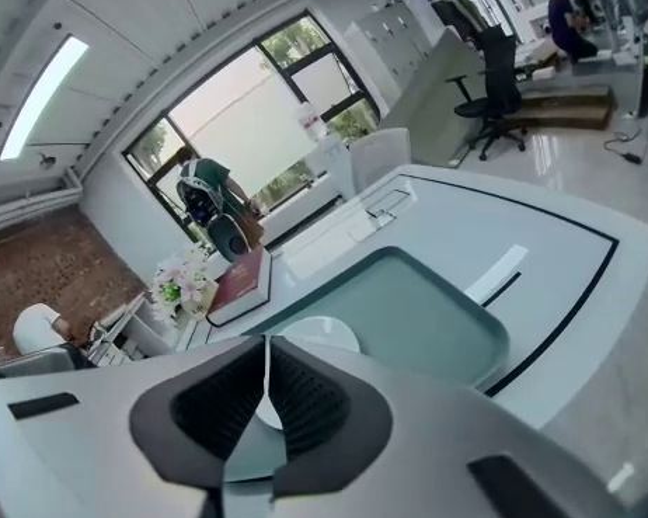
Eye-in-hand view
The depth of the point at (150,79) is one hundred fifty-six centimetres.
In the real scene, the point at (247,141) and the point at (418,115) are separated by two hundred twenty-five centimetres, point to point.
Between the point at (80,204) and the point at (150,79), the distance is two hundred forty centimetres.
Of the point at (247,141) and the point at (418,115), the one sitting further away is the point at (247,141).
